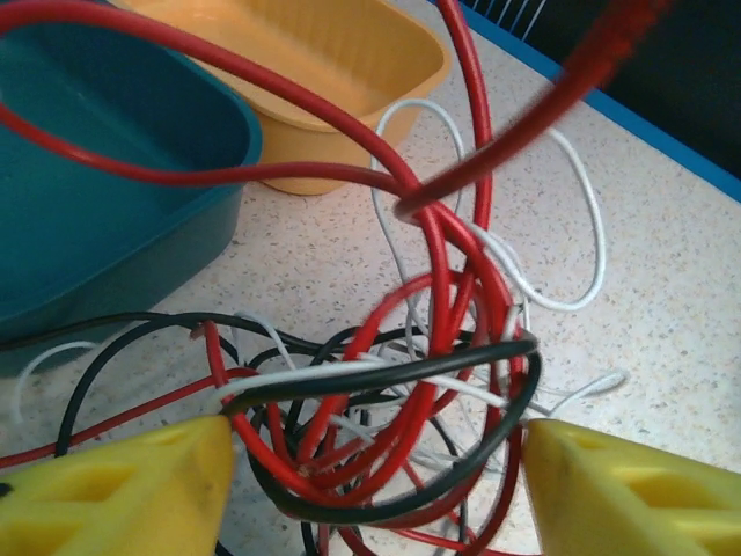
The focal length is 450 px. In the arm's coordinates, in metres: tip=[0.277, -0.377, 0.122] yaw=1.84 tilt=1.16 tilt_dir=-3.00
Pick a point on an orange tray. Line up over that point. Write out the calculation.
Orange tray: at (359, 52)
Going straight down, the gripper lands at: (376, 443)
Offset right in the image ≈ 0.005 m, ignoring height (the point only appears left of the landing spot because of the viewpoint)
Offset up in the image ≈ 0.317 m
Image right, in the arm's axes = (cos(yaw), sin(yaw)) = (cos(1.84), sin(1.84)) = (-0.266, 0.964)
Image up, in the arm's axes = (-sin(yaw), cos(yaw)) = (-0.964, -0.266)
Move = offset right × image right + offset up × image up = 0.005 × (-0.266, 0.964) + 0.317 × (-0.964, -0.266) = (-0.307, -0.080) m
Target = tip + move = (0.277, -0.377) + (-0.307, -0.080) = (-0.030, -0.457) m
Length of the move = √((-0.307)² + (-0.080)²) = 0.317 m
Lined up to begin with (within 0.02 m)? 0.317 ≥ 0.02, so no
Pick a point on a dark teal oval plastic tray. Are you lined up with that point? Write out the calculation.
Dark teal oval plastic tray: at (96, 243)
Going straight down, the gripper lands at: (376, 443)
Offset right in the image ≈ -0.114 m
Offset up in the image ≈ 0.117 m
Image right, in the arm's axes = (cos(yaw), sin(yaw)) = (cos(1.84), sin(1.84)) = (-0.266, 0.964)
Image up, in the arm's axes = (-sin(yaw), cos(yaw)) = (-0.964, -0.266)
Move = offset right × image right + offset up × image up = -0.114 × (-0.266, 0.964) + 0.117 × (-0.964, -0.266) = (-0.082, -0.141) m
Target = tip + move = (0.277, -0.377) + (-0.082, -0.141) = (0.195, -0.518) m
Length of the move = √((-0.082)² + (-0.141)²) = 0.163 m
Lined up (within 0.02 m)? 0.163 ≥ 0.02, so no
